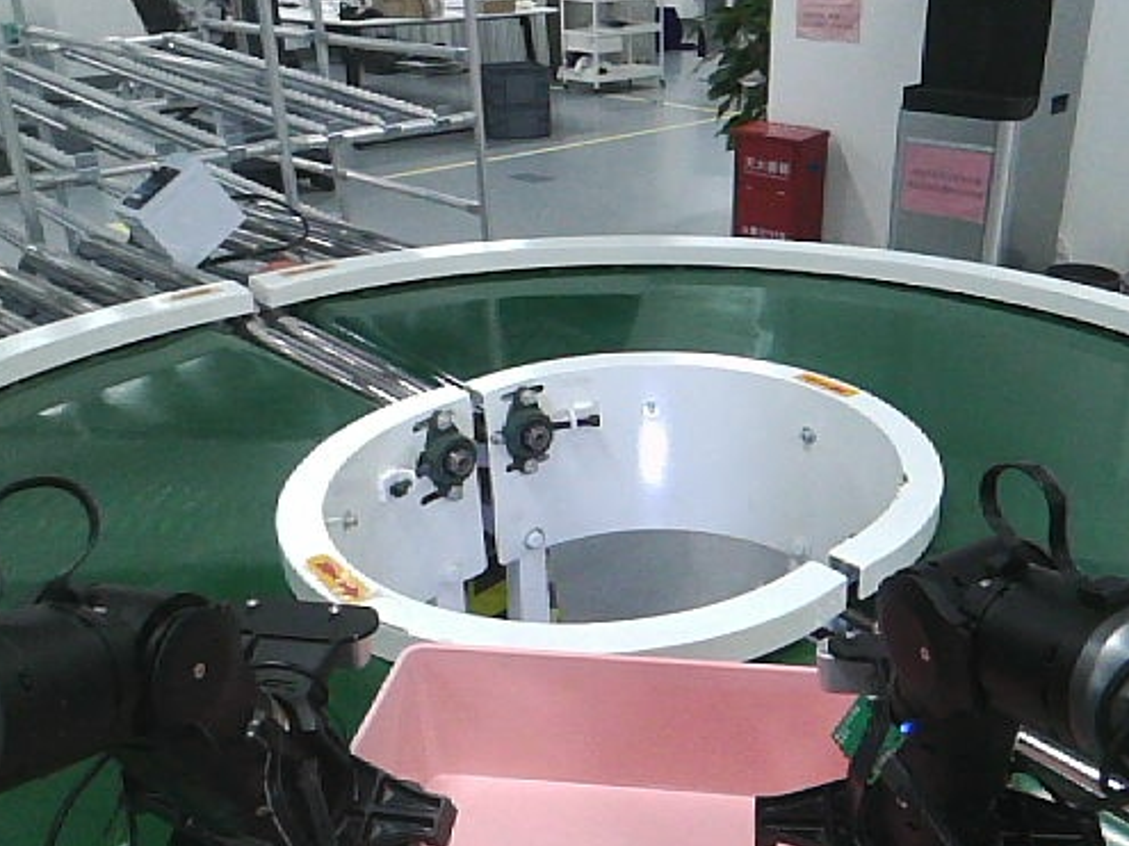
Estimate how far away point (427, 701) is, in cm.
72.7
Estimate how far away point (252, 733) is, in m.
0.457
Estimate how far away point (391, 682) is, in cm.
68.7
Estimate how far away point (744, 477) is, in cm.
138.3
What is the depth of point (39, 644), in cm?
35.9
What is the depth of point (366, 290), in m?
1.709
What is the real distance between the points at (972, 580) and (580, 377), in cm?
96.1
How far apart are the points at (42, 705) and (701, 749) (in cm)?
44.2
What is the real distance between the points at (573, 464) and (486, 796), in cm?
68.3
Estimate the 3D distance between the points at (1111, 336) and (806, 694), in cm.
105.0
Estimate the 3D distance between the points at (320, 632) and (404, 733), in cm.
16.9
